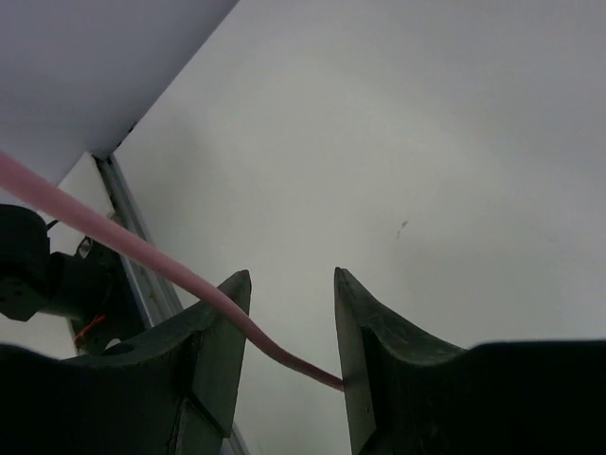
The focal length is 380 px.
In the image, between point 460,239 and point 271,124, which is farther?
point 271,124

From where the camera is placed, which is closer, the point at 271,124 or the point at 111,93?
the point at 271,124

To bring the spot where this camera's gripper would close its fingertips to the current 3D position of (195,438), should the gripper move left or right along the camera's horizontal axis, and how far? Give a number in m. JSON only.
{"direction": "left", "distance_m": 0.017}

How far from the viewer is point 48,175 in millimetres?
583

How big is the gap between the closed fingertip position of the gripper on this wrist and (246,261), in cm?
18.1

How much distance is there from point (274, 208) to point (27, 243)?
0.215 metres

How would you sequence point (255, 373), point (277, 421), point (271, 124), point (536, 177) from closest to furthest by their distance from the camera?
point (536, 177)
point (277, 421)
point (255, 373)
point (271, 124)

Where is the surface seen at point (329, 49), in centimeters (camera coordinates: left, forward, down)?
(-2.5, 37.0, -17.9)

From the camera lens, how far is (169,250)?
38.8 cm

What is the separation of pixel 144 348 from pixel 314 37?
1.281 feet

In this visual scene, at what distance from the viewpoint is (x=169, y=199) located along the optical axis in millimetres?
424

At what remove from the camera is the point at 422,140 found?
27.5 centimetres

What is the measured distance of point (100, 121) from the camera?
0.575 metres

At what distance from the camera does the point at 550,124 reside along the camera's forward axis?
230 mm

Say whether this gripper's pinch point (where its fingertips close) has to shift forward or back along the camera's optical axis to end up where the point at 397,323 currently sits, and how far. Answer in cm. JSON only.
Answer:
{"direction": "back", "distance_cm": 5.9}

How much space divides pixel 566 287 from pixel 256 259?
0.717ft

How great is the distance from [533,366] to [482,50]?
1.003ft

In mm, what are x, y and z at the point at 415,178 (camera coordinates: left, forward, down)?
(-79, 267, -37)

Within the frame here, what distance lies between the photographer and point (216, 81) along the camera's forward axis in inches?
18.25

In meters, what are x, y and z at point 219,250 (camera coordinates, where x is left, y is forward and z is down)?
(0.080, 0.348, 0.019)

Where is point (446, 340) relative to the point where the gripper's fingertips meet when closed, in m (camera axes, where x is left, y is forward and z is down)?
(-0.087, 0.067, 0.045)

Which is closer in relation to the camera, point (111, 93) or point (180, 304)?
point (180, 304)

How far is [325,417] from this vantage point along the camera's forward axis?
238 millimetres

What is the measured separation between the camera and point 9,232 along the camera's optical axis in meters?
0.313

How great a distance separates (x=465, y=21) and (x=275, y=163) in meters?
0.195

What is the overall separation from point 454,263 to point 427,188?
5.7cm

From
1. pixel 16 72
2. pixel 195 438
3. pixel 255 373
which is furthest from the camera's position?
pixel 16 72
